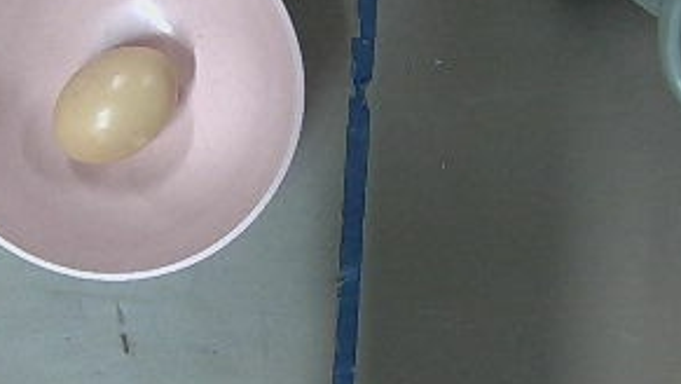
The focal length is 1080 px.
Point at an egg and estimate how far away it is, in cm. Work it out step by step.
Position in the image: (115, 101)
Edge pixels: (57, 105), (176, 105)
Apparent size = 176 - 57 = 119 px
Physical size ~ 4.9 cm
Depth = focal length * physical size / apparent size = 1080 * 4.9 / 119 = 44.5 cm
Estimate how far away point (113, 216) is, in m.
0.457
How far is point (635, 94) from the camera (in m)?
0.479
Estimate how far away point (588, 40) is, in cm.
47.5
